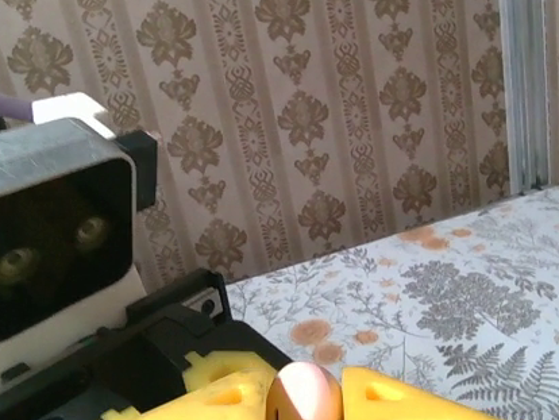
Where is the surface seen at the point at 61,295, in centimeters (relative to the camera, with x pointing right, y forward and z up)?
(-5.4, 13.3, -2.1)

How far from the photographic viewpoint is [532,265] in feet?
1.74

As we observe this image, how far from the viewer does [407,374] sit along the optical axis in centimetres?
42.4

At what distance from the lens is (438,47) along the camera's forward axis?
0.69m

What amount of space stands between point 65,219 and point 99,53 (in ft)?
1.75

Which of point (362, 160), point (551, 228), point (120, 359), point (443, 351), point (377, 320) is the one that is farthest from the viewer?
point (362, 160)

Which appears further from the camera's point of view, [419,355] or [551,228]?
[551,228]

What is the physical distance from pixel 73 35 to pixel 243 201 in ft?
0.92

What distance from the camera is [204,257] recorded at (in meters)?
0.70

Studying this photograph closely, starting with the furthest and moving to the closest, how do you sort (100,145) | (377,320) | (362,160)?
(362,160) → (377,320) → (100,145)

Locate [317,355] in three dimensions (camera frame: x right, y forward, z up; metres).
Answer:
(0.034, 0.471, -0.129)

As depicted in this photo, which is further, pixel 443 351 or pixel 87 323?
pixel 443 351

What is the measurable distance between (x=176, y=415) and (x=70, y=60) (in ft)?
1.96

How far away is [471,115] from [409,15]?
0.561 feet

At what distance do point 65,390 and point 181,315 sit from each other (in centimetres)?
3.7

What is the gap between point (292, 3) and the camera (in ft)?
2.08

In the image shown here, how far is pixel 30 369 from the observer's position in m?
0.15

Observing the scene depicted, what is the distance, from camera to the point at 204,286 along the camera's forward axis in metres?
0.19

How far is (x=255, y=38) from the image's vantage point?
635 millimetres

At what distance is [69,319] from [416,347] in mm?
356

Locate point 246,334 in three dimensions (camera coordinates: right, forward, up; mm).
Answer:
(-10, 155, -36)

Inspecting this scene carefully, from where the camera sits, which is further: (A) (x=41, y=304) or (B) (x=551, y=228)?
(B) (x=551, y=228)

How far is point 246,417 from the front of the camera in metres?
0.07
